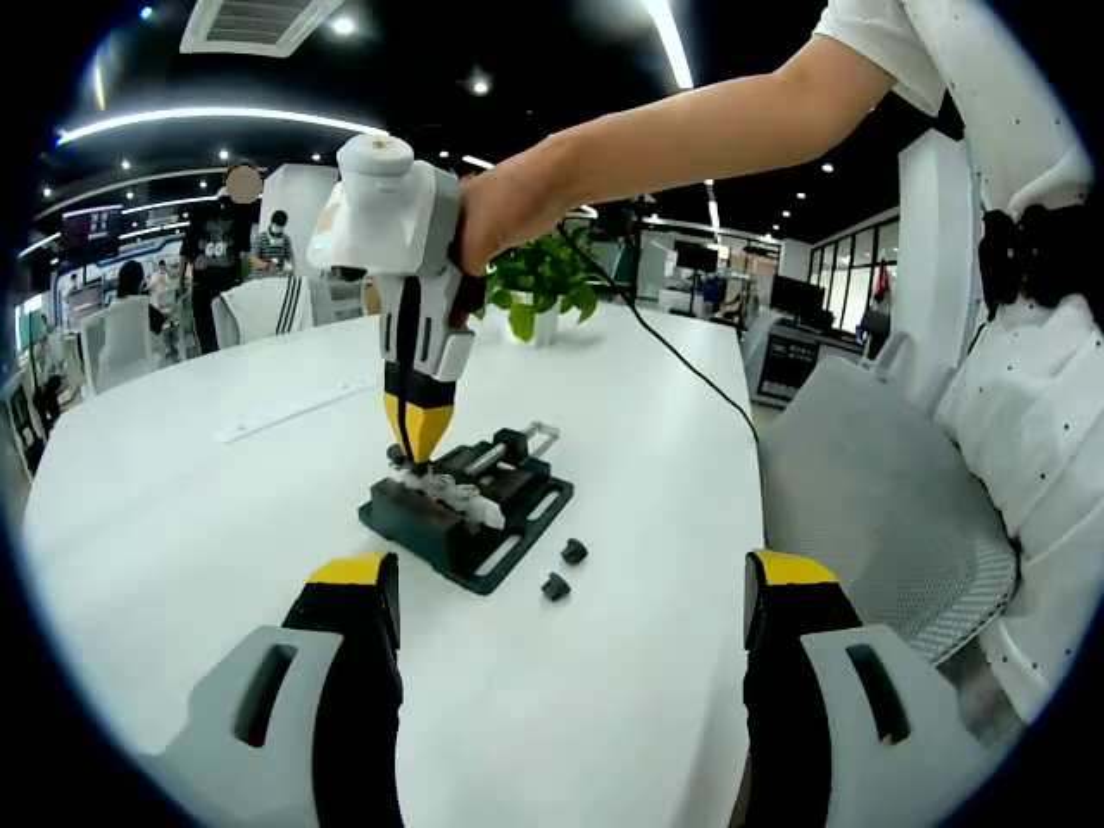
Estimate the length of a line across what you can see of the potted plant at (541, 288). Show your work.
Actual size ~ 21.6 cm
Opposite edges: (508, 310), (585, 260)
Apparent size = sqrt((585 - 508)**2 + (310 - 260)**2) = 92 px
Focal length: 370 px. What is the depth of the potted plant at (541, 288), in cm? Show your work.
Depth = focal length * actual size / apparent size = 370 * 21.6 / 92 = 86.9 cm
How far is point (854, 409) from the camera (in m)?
0.30
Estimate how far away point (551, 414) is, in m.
0.51
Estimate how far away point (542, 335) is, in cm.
87.5
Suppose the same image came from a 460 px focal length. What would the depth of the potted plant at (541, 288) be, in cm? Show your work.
Depth = focal length * actual size / apparent size = 460 * 21.6 / 92 = 108.0 cm
